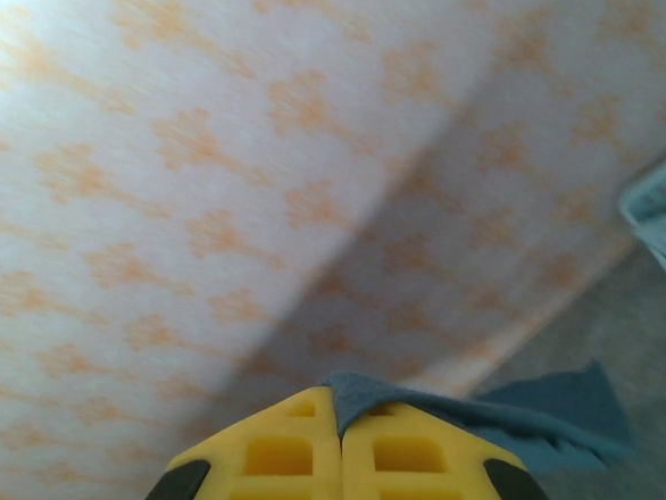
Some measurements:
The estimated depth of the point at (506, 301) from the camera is 0.539 meters.
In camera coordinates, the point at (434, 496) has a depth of 0.058 meters.
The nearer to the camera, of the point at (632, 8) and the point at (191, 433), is the point at (632, 8).
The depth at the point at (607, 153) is 0.436 meters.
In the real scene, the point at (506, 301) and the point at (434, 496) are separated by 0.522 meters, point to point.
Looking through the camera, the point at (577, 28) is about 0.355 meters away.
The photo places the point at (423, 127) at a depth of 0.384 meters.
